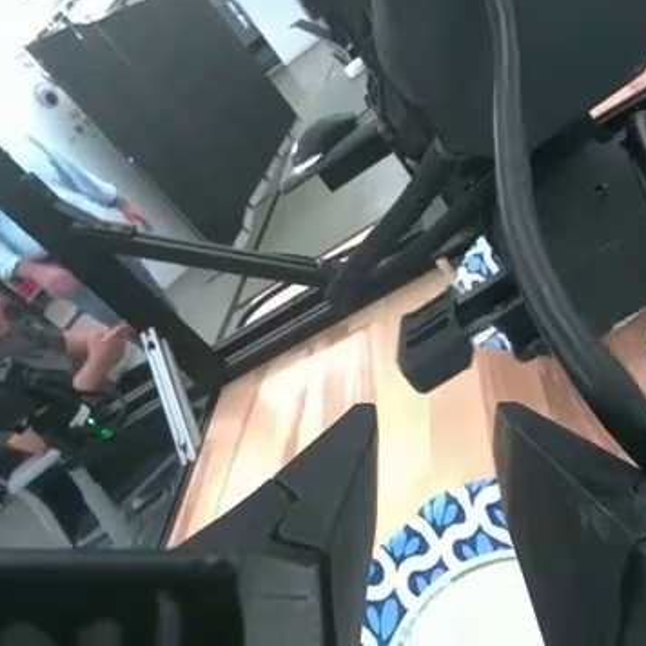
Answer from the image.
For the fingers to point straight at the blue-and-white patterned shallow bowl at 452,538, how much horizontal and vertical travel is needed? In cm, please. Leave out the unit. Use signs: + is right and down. [2.8, 15.5]
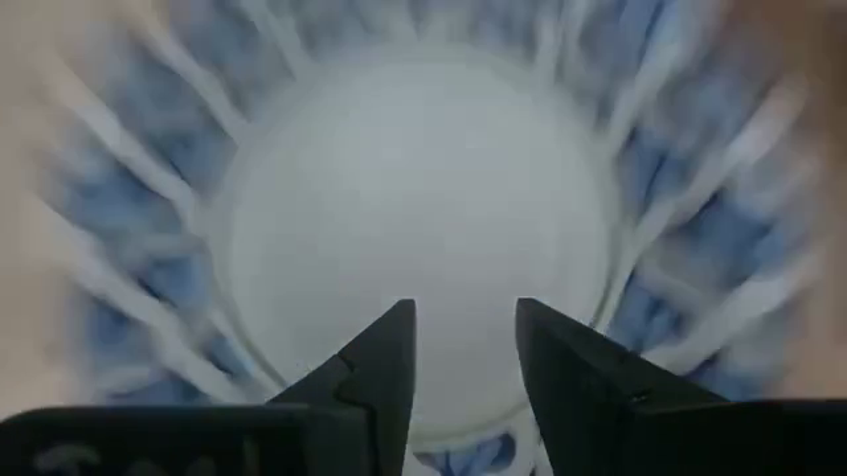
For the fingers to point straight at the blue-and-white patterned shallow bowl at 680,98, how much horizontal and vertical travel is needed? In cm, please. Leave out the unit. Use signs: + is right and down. [7.0, -5.0]
